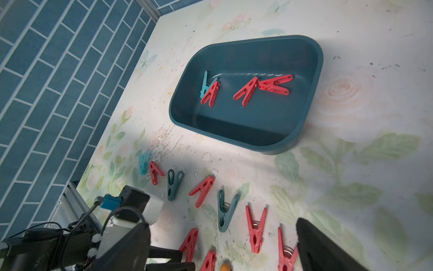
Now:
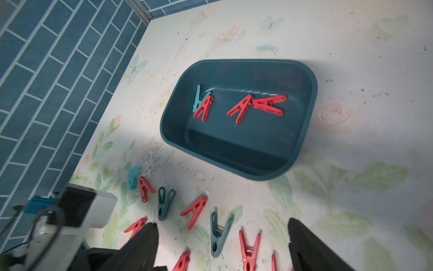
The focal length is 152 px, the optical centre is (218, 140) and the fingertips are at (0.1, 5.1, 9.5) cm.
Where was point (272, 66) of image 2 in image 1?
[277, 44]
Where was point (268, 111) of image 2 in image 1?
[274, 91]
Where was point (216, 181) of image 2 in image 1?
[223, 161]
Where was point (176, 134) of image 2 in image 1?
[184, 117]
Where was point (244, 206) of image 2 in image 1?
[250, 183]
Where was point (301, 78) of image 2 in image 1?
[307, 55]
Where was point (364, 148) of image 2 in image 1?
[373, 120]
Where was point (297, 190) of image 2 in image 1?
[303, 165]
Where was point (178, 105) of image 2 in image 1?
[186, 91]
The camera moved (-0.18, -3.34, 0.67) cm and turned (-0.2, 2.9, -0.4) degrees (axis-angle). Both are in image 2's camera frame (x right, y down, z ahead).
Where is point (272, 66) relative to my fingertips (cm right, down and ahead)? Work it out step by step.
Match in image 1: (277, 44)
Lens distortion: small, but non-square pixels can throw off triangulation
Depth ≈ 23.0 cm
Right of the camera ≈ 8.2 cm
Down from the camera ≈ -10.3 cm
Offset = (right, down, depth) - fingertips = (8.2, -10.3, 23.0) - (0.1, 5.1, 9.5) = (8.1, -15.4, 13.5) cm
Would closing now pinch that exact spot? no
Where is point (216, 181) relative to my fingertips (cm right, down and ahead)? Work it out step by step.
Match in image 1: (223, 161)
Lens distortion: small, but non-square pixels can throw off triangulation
Depth ≈ 27.7 cm
Right of the camera ≈ -0.3 cm
Down from the camera ≈ 6.9 cm
Offset = (right, down, depth) - fingertips = (-0.3, 6.9, 27.7) - (0.1, 5.1, 9.5) = (-0.4, 1.8, 18.2) cm
Would closing now pinch that exact spot? no
